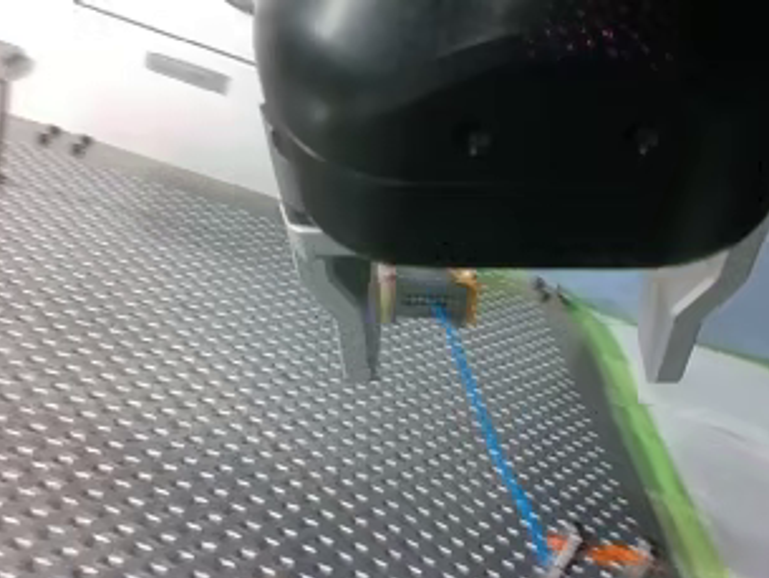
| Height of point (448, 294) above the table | 14.0 cm |
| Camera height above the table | 29.9 cm |
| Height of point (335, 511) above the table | 0.0 cm |
